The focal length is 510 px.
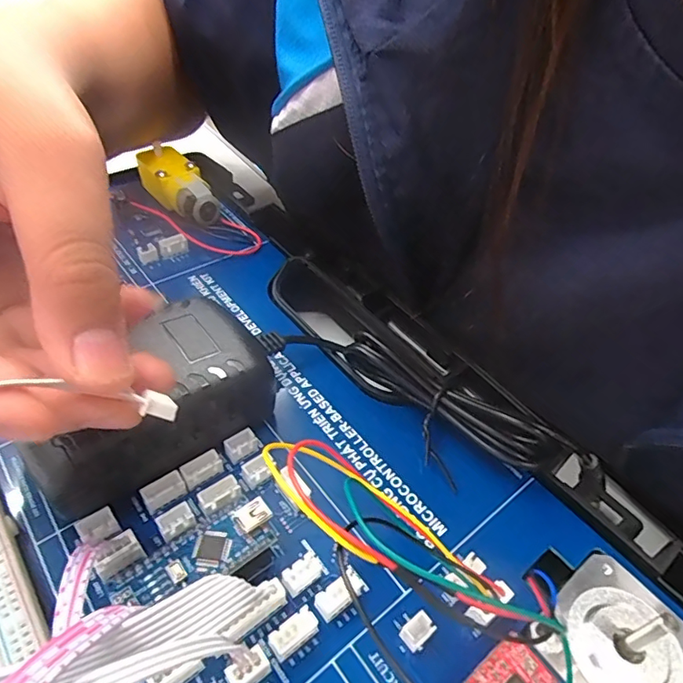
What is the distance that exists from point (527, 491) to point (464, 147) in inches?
4.76

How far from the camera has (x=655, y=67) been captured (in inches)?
5.34

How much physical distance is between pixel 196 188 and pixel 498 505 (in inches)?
8.09

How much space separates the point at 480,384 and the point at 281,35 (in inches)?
6.27

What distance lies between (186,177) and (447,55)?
0.533 ft

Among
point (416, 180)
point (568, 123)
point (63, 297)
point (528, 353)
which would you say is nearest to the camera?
point (63, 297)

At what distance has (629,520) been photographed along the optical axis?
17.5cm

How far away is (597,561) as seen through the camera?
163mm

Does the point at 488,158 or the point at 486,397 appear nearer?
the point at 488,158

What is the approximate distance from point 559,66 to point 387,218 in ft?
0.23

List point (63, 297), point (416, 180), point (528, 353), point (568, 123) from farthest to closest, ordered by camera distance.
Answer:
point (528, 353)
point (416, 180)
point (568, 123)
point (63, 297)

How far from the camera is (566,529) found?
0.17 metres

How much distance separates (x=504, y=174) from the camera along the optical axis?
169mm

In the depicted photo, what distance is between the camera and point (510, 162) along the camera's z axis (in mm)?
166

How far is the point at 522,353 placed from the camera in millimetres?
211

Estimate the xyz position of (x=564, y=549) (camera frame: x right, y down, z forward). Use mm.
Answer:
(74, 69, 168)

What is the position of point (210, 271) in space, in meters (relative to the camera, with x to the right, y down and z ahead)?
(-0.065, -0.035, 0.254)

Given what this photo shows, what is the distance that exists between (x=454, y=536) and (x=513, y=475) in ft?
0.11

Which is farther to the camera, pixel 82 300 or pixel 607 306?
pixel 607 306

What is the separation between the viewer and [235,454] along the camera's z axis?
0.18 m

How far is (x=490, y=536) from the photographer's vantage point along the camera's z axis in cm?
16.8

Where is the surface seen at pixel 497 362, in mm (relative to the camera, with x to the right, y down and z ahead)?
(67, 9, 218)

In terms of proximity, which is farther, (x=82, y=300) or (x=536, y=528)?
(x=536, y=528)
